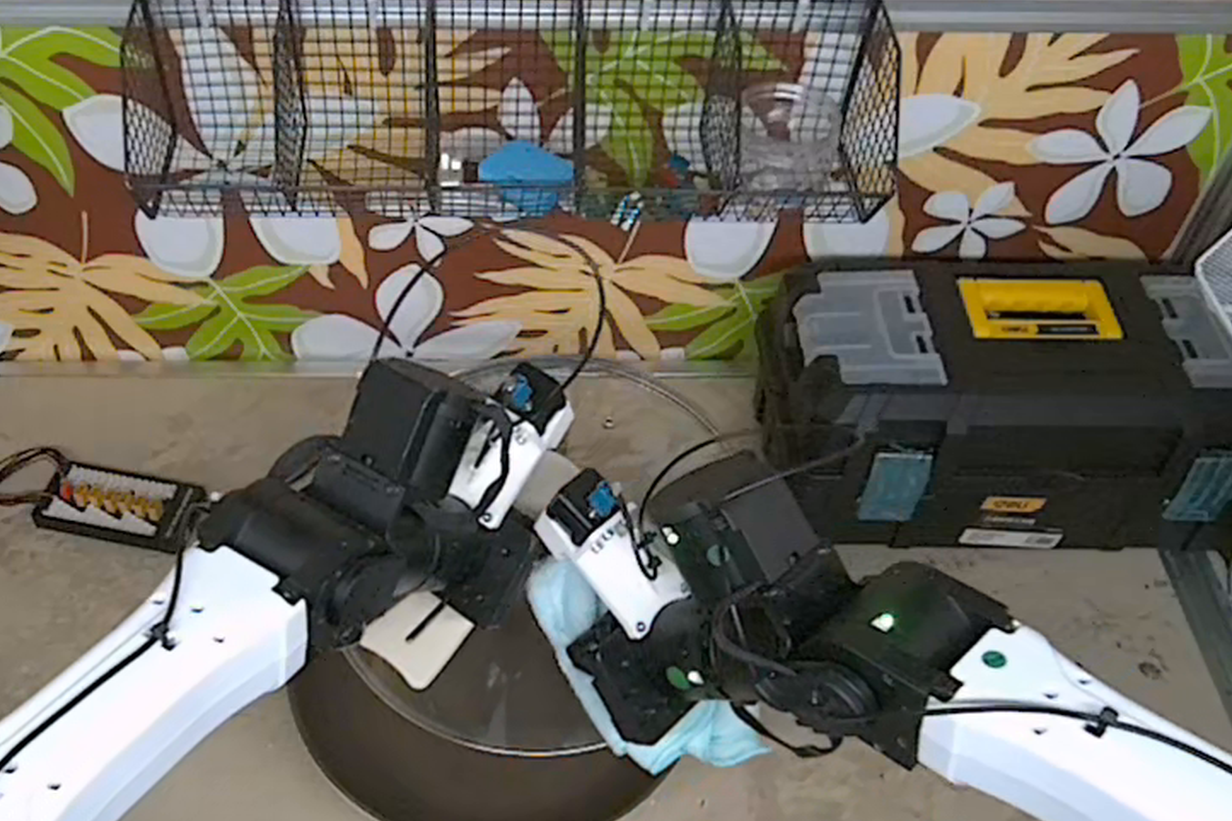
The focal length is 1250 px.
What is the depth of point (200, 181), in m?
1.11
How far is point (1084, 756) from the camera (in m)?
0.51
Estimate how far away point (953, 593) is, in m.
0.57
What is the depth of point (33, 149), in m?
1.07
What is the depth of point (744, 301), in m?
1.21
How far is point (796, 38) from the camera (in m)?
0.96
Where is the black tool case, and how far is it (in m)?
(1111, 403), 0.973 m
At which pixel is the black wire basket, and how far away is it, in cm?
(439, 77), 98.8 cm
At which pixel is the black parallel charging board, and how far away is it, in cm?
(89, 499), 110.9 cm
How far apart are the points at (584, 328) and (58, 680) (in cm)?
82.0
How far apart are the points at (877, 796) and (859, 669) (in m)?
0.46
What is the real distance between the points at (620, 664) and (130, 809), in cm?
28.7
